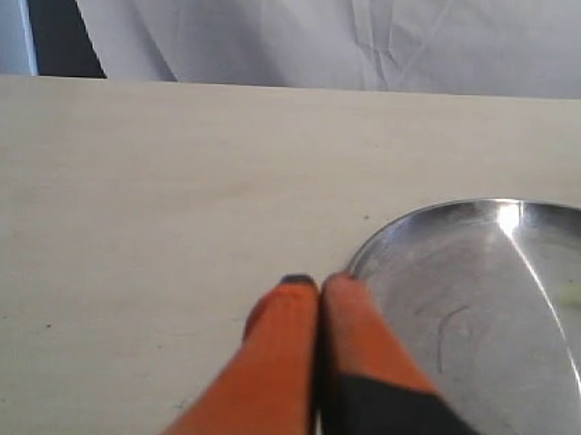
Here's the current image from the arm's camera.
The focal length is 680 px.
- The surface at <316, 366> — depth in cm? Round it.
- 10 centimetres
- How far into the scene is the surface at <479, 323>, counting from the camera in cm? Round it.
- 41 centimetres
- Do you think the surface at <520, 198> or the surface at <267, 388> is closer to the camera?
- the surface at <267, 388>
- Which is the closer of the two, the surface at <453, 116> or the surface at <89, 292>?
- the surface at <89, 292>
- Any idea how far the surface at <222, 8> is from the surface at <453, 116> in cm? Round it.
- 32 centimetres
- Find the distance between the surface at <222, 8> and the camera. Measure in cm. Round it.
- 79 centimetres
